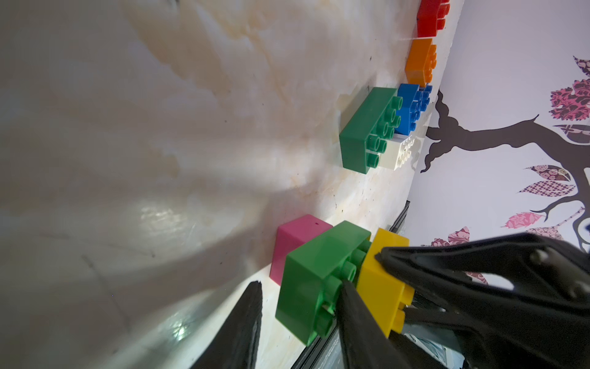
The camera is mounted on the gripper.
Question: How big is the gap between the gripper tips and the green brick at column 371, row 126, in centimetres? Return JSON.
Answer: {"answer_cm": 10.5}

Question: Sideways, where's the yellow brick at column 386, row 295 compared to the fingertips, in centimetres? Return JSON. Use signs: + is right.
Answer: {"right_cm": 4.0}

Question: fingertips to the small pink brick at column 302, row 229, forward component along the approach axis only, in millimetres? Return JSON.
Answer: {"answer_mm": 26}

